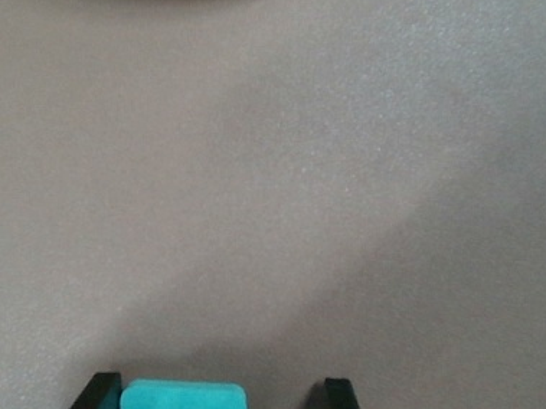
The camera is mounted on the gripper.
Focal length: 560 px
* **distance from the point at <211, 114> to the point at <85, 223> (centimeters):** 4.8
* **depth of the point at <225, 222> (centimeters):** 16.1
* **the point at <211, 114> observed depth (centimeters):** 16.5
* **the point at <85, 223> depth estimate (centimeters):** 15.9
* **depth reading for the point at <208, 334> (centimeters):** 15.8
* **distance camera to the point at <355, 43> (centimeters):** 16.9
